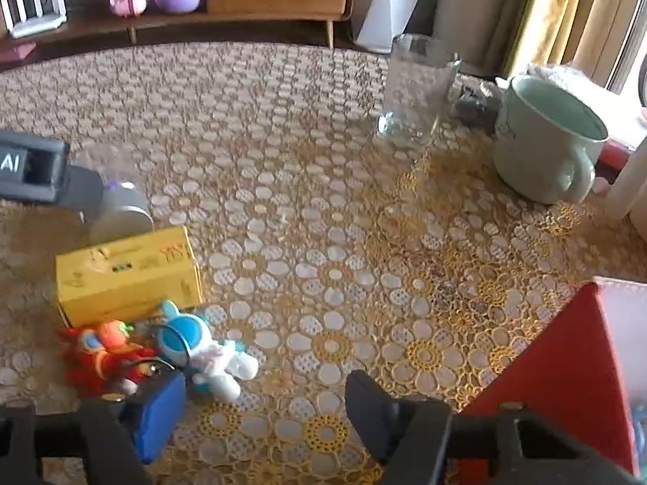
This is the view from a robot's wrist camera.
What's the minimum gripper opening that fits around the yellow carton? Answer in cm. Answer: 4cm.
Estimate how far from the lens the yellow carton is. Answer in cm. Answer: 20cm.
